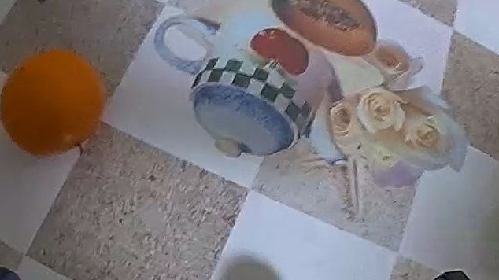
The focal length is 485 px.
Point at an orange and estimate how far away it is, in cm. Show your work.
Location: (51, 102)
Opposite edges: (16, 147), (88, 61)
Span in pixels = sqrt((88 - 16)^2 + (147 - 61)^2) = 112 px
True span: about 3.9 cm
Distance from the camera = focal length * true span / span in pixels = 485 * 3.9 / 112 = 16.9 cm
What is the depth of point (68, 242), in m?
0.170
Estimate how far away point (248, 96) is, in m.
0.199
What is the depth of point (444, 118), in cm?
20.6
